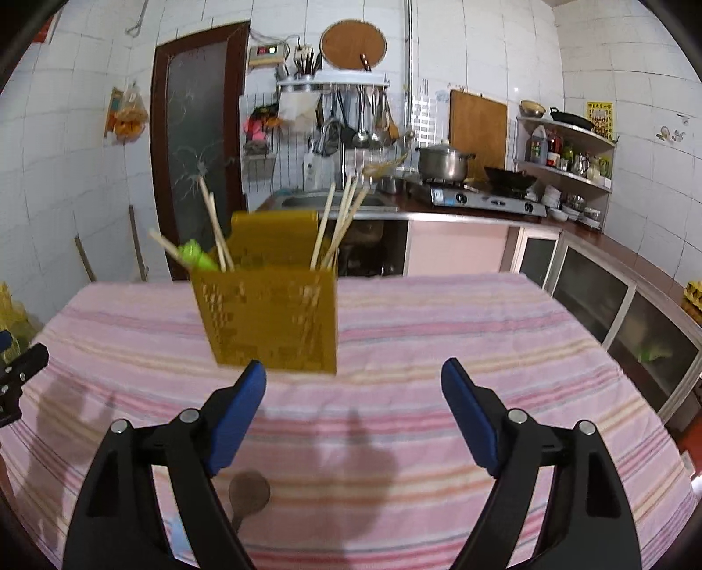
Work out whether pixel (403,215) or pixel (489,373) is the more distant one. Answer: pixel (403,215)
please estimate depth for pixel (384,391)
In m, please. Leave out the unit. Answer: 0.276
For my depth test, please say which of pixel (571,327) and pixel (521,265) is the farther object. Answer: pixel (521,265)
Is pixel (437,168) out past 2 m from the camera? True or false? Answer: False
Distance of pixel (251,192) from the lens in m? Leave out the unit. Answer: 1.439
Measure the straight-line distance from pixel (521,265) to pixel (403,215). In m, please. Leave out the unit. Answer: 0.725
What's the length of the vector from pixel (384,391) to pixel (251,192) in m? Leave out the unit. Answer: 1.481
